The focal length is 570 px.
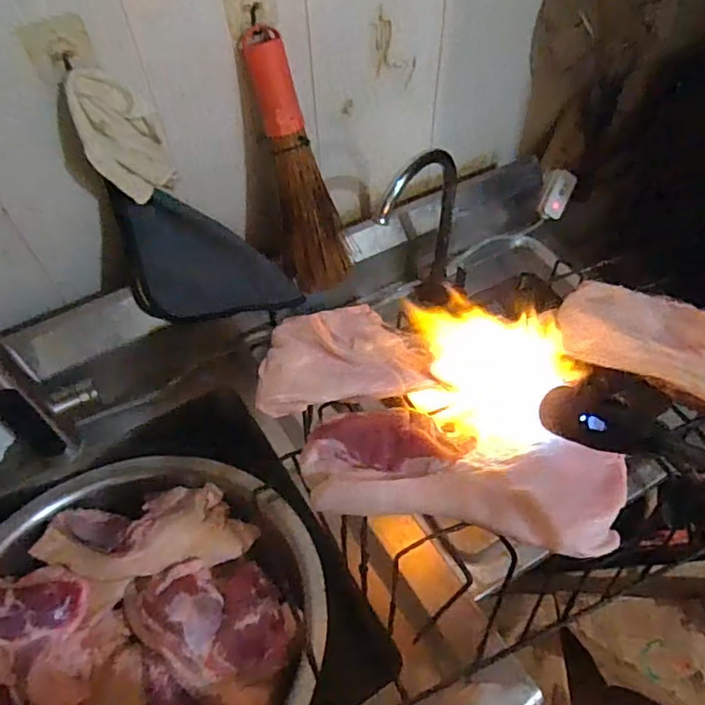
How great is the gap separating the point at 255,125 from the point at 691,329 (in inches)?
20.83

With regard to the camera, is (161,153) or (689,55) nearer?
(161,153)

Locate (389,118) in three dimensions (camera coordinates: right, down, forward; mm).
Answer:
(53, -342, 828)

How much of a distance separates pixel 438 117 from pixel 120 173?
496 millimetres

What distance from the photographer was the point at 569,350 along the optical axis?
493 millimetres

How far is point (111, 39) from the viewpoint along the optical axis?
1.871ft

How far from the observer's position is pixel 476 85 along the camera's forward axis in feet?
2.838

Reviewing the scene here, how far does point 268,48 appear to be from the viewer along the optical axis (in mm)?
631

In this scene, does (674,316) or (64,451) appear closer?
(674,316)

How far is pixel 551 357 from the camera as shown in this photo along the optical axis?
1.482 ft

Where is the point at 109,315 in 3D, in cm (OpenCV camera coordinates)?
(-30.5, -4.7, 71.2)

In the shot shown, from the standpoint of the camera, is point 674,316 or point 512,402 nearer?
point 512,402

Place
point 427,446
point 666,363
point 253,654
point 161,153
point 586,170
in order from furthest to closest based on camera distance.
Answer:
point 586,170 → point 161,153 → point 253,654 → point 666,363 → point 427,446

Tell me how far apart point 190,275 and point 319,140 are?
0.889ft

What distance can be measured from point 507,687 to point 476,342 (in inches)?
13.45

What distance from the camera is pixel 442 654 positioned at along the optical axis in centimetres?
56.1

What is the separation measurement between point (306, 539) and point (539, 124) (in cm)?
77.5

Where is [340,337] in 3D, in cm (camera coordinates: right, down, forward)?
(-1.0, -1.2, 45.5)

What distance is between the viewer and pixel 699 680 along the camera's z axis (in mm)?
706

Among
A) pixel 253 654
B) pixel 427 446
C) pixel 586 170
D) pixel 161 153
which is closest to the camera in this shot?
pixel 427 446

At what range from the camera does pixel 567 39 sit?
0.855 m

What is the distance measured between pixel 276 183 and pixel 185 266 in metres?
0.157

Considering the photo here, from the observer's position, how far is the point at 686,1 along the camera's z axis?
1040 millimetres
